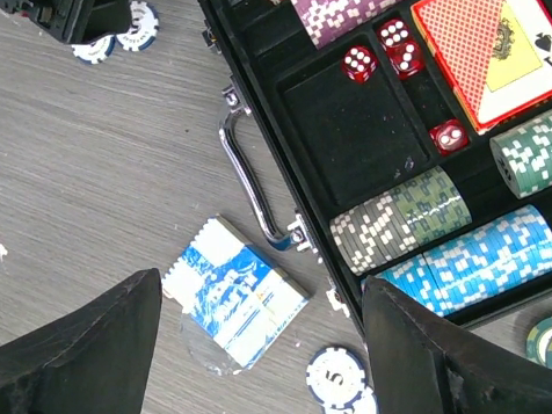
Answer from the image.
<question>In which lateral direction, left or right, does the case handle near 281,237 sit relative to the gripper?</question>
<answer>right</answer>
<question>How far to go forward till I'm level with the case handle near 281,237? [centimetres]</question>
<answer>14.1</answer>
